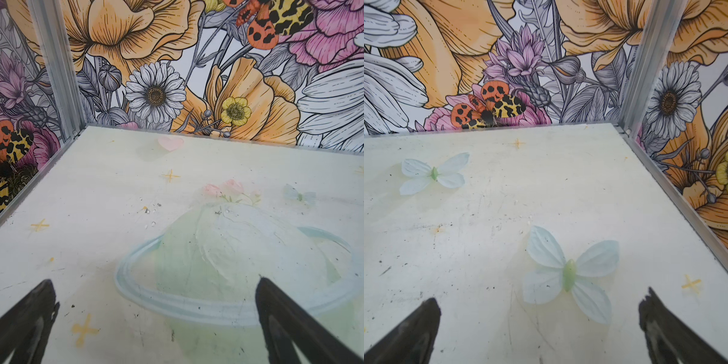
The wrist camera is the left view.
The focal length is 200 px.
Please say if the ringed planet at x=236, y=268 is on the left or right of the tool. Confirmed: right.
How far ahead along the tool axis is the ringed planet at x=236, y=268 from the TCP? 9.6 cm along the approach axis.
